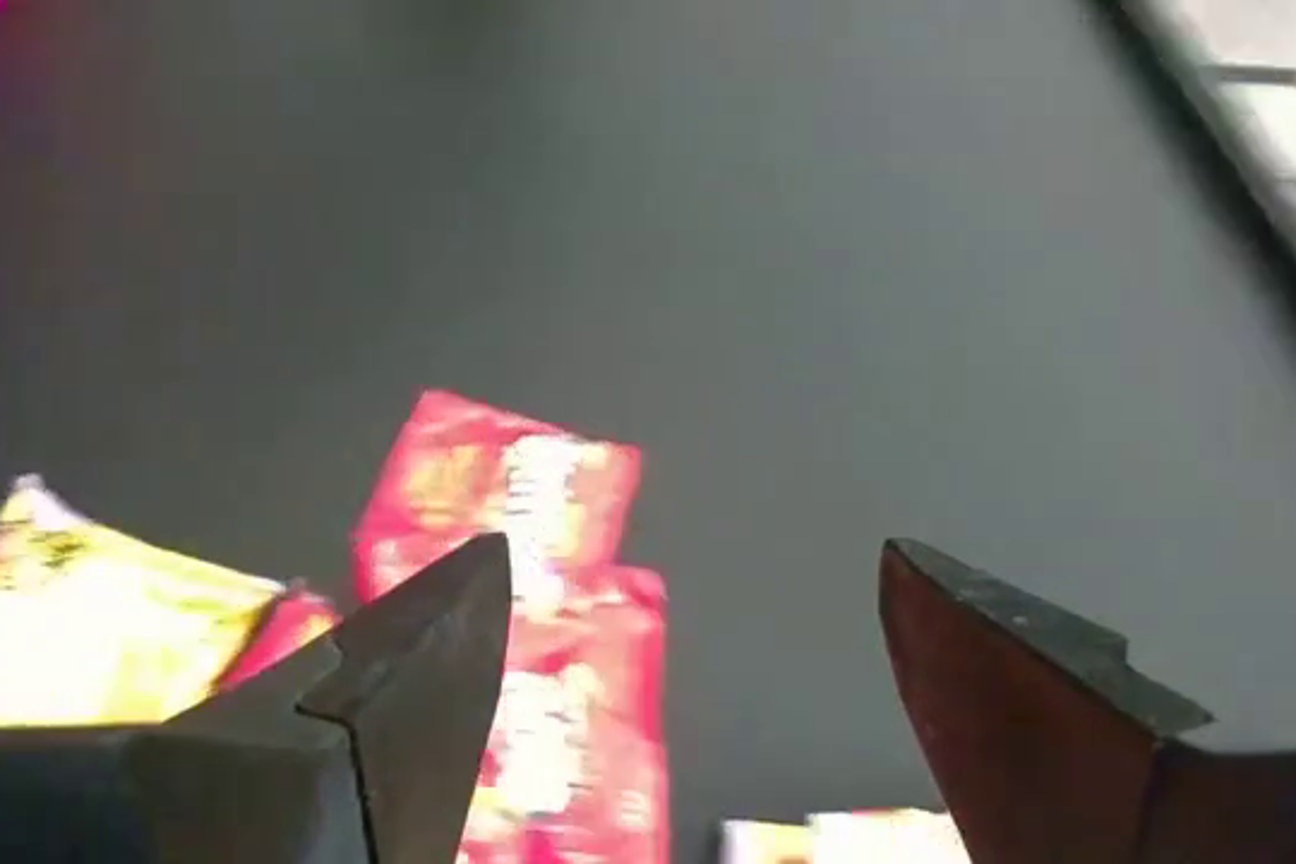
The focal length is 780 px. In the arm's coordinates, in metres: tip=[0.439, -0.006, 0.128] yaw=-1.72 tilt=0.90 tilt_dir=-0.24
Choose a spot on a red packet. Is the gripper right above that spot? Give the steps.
Red packet: pixel (486, 471)
Spot straight below the gripper: (614, 730)
Error right in the image: about -0.043 m
Error up in the image: about 0.077 m
Image right, in the arm's axes = (cos(yaw), sin(yaw)) = (cos(-1.72), sin(-1.72)) = (-0.149, -0.989)
Image up, in the arm's axes = (-sin(yaw), cos(yaw)) = (0.989, -0.149)
Move = error right * image right + error up * image up = -0.043 * (-0.149, -0.989) + 0.077 * (0.989, -0.149) = (0.083, 0.031) m
New position = tip + move = (0.439, -0.006) + (0.083, 0.031) = (0.522, 0.025) m
Length of the move = sqrt(0.083^2 + 0.031^2) = 0.089 m
Lined up (within 0.02 m)? 0.089 >= 0.02, so no
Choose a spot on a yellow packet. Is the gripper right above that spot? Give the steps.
Yellow packet: pixel (102, 625)
Spot straight below the gripper: (614, 730)
Error right in the image: about -0.135 m
Error up in the image: about 0.020 m
Image right, in the arm's axes = (cos(yaw), sin(yaw)) = (cos(-1.72), sin(-1.72)) = (-0.149, -0.989)
Image up, in the arm's axes = (-sin(yaw), cos(yaw)) = (0.989, -0.149)
Move = error right * image right + error up * image up = -0.135 * (-0.149, -0.989) + 0.020 * (0.989, -0.149) = (0.040, 0.131) m
New position = tip + move = (0.439, -0.006) + (0.040, 0.131) = (0.479, 0.125) m
Length of the move = sqrt(0.040^2 + 0.131^2) = 0.137 m
Lined up (within 0.02 m)? 0.137 >= 0.02, so no
